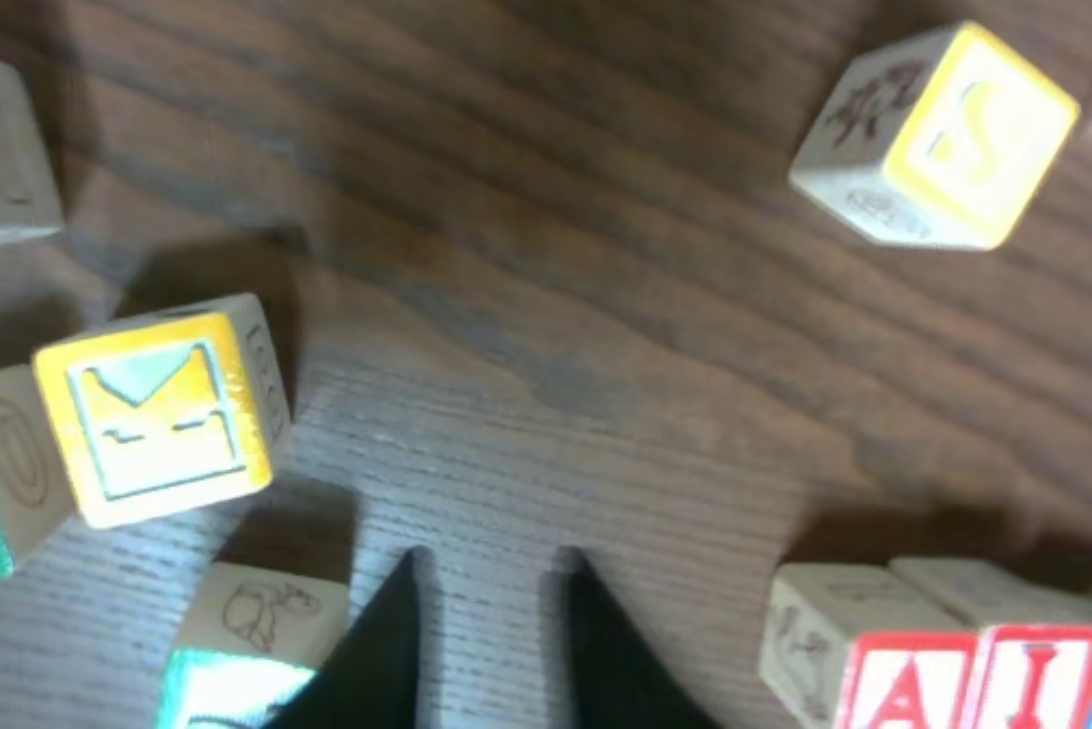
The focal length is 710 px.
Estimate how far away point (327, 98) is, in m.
0.13
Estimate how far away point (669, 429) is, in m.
0.16
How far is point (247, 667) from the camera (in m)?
0.12
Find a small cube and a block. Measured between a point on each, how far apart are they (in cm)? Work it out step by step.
Small cube: at (163, 390), depth ≈ 10.9 cm
Block: at (941, 130), depth ≈ 12.3 cm
Difference in the image plane ≈ 13.8 cm
Depth difference = 12.3 - 10.9 = 1.4 cm
Distance = sqrt(difference in the image plane^2 + depth difference^2) = sqrt(13.8^2 + 1.4^2) = 13.9 cm
